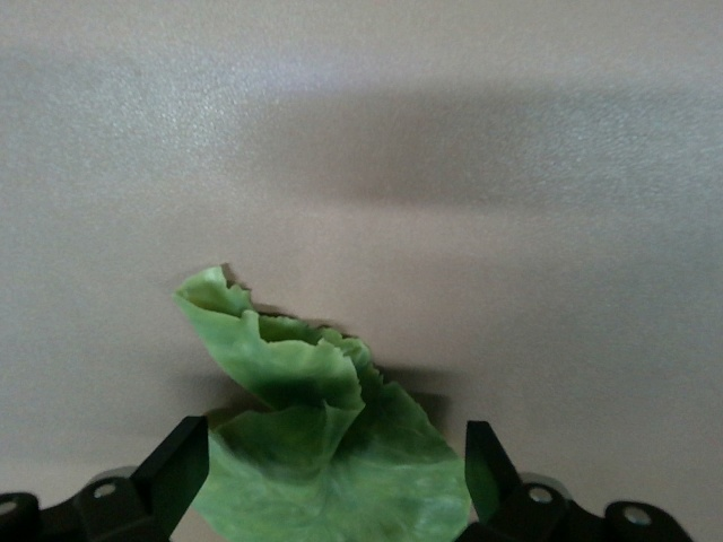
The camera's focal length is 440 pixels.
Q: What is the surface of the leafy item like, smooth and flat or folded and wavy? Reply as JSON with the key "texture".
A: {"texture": "folded and wavy"}
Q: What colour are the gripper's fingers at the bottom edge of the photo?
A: The gripper's fingers are black.
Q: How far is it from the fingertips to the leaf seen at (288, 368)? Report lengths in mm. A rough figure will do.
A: roughly 44 mm
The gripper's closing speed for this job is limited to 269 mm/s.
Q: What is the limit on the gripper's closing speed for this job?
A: The gripper's closing speed is limited to 269 mm/s.
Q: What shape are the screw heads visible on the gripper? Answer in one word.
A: Round
